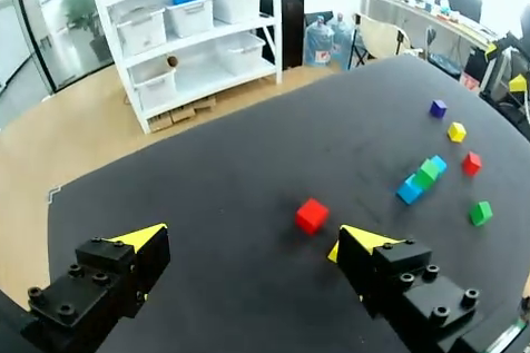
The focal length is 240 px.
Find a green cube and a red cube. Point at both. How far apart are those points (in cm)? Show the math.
Green cube: at (428, 174), depth ≈ 26.5 cm
Red cube: at (312, 215), depth ≈ 27.5 cm
Gap in the image plane ≈ 18.3 cm
Depth gap = 27.5 − 26.5 = 1.0 cm
Total distance = √(gap in the image plane² + depth gap²) = √(18.3² + 1.0²) = 18.3 cm
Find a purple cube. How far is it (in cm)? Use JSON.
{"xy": [438, 109], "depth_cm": 42.5}
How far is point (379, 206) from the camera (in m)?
0.302
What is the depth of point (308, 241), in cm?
27.8
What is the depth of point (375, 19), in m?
2.339
